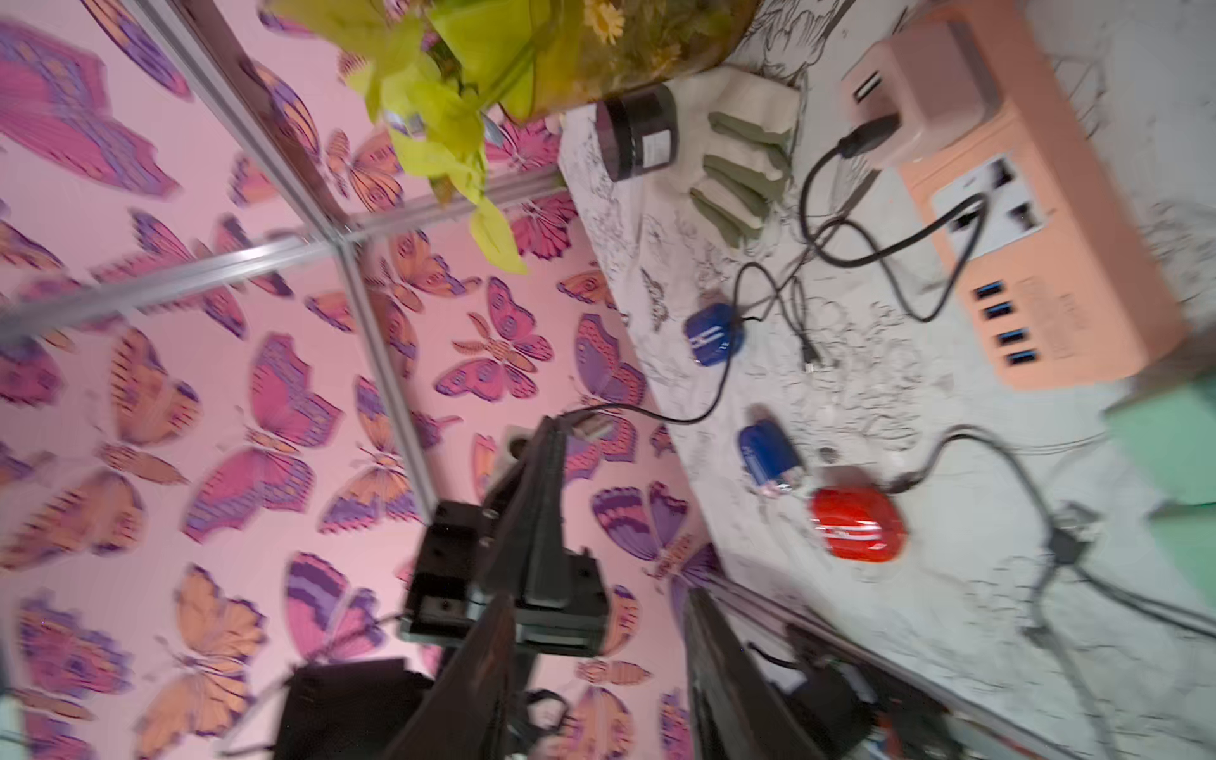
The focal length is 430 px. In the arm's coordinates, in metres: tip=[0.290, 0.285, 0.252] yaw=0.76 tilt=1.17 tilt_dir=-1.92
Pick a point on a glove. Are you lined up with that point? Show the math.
Glove: pixel (736, 112)
Going straight down, the gripper lands at: (1195, 288)
Offset right in the image ≈ -0.248 m
Offset up in the image ≈ -0.025 m (measured in the arm's xy plane; from this camera angle, the point appears above the landing spot)
Image right, in the arm's axes = (cos(yaw), sin(yaw)) = (cos(0.76), sin(0.76)) = (0.725, 0.689)
Image up, in the arm's axes = (-sin(yaw), cos(yaw)) = (-0.689, 0.725)
Move = offset right × image right + offset up × image up = -0.248 × (0.725, 0.689) + (-0.025) × (-0.689, 0.725) = (-0.163, -0.189) m
Goal = tip + move = (0.290, 0.285) + (-0.163, -0.189) = (0.127, 0.096) m
Length of the move = √((-0.163)² + (-0.189)²) = 0.250 m
Lined up (within 0.02 m)? 0.250 ≥ 0.02, so no
